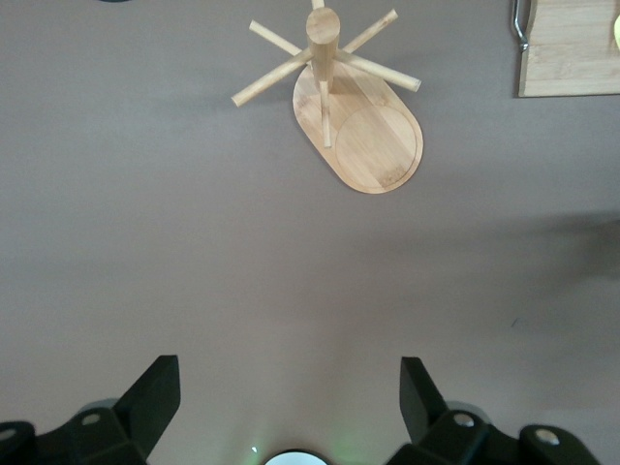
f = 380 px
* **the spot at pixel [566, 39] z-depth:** 50.9 cm.
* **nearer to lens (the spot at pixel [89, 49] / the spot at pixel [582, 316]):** The spot at pixel [89, 49].
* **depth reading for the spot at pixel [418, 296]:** 62.1 cm.
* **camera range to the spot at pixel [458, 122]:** 55.3 cm.
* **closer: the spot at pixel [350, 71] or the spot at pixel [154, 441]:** The spot at pixel [154, 441].
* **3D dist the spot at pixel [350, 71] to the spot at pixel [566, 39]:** 29.6 cm.
